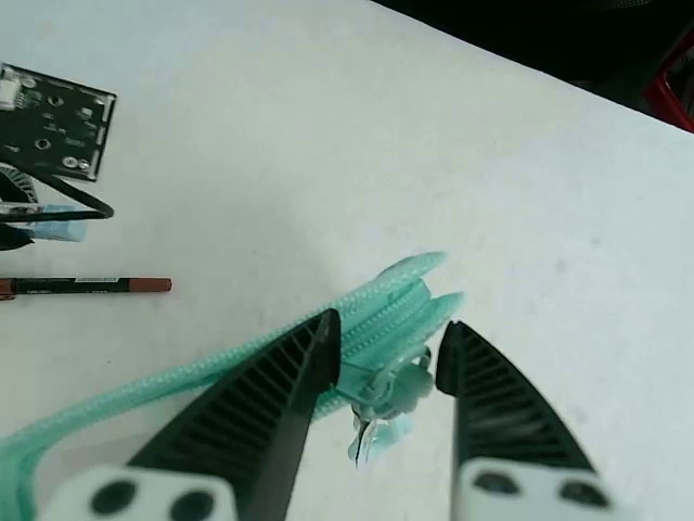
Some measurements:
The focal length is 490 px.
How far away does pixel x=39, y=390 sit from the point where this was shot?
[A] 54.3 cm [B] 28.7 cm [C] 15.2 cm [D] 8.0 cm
[B]
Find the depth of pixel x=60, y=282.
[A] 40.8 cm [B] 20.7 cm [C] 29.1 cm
[C]
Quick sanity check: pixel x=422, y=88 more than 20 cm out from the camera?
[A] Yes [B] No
[A]
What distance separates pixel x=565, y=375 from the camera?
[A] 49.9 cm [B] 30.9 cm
[B]
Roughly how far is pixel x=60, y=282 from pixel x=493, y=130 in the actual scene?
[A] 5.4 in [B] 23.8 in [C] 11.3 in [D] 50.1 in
[C]
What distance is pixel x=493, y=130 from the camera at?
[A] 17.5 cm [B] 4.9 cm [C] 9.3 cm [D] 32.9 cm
[D]
